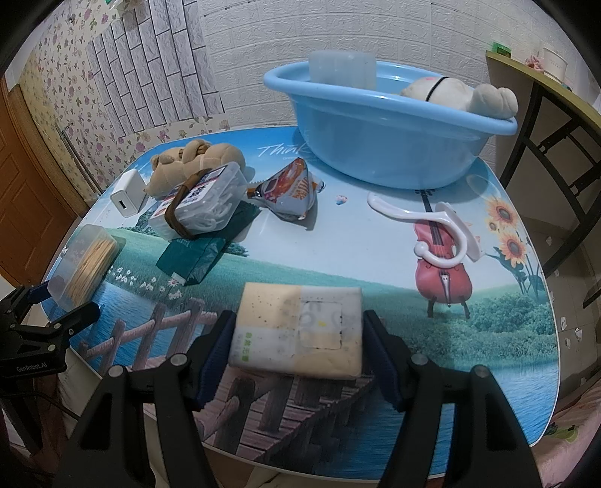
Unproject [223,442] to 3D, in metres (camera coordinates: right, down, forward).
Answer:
(-0.039, 0.100, 0.087)

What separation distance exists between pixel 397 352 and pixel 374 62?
0.20 meters

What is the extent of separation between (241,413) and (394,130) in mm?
189

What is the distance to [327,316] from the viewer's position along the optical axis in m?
0.10

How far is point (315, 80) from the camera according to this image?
5.91 inches

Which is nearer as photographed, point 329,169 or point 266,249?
point 266,249

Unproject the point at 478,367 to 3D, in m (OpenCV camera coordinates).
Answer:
(0.069, 0.043, 0.059)

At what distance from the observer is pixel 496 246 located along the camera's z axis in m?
0.14

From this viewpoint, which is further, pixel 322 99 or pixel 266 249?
pixel 266 249

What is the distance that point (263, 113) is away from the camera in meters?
0.68

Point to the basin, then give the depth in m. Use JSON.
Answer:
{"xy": [383, 124], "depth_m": 0.122}

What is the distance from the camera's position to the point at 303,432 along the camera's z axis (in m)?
0.09

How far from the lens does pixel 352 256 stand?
0.494 ft

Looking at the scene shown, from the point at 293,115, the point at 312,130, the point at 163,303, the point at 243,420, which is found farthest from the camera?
the point at 293,115

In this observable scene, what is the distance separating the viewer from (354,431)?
8.7 centimetres

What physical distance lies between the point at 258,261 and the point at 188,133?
0.90 m

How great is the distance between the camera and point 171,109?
0.68 meters

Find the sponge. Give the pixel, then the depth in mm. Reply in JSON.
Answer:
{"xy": [297, 330], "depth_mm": 102}

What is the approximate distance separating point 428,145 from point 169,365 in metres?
0.19
